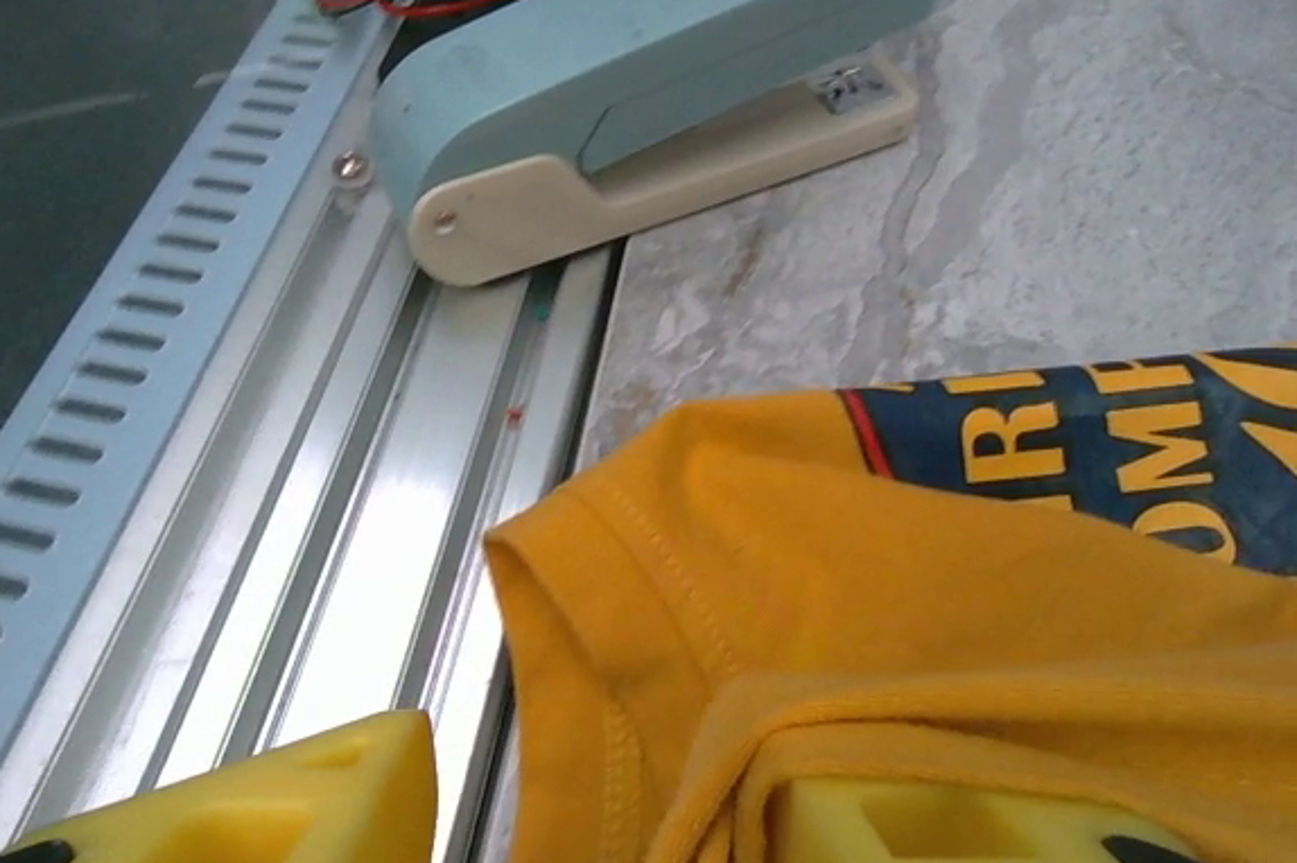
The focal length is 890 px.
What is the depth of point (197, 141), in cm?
25.6
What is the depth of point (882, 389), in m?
0.19
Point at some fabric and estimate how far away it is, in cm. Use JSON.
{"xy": [742, 615], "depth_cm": 16.8}
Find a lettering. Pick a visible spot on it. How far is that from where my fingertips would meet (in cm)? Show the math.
Where the fingertips would meet: pixel (586, 748), depth ≈ 9.3 cm
Lettering: pixel (1148, 423), depth ≈ 19.2 cm
Forward = object depth − fingertip depth = 19.2 − 9.3 = 9.9 cm
Right of the fingertips ≈ 12.5 cm
Down from the fingertips ≈ -3.3 cm
Distance = √(forward² + right² + down²) = √(9.9² + 12.5² + (-3.3)²) = 16.3 cm
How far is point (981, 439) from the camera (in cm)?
19.0
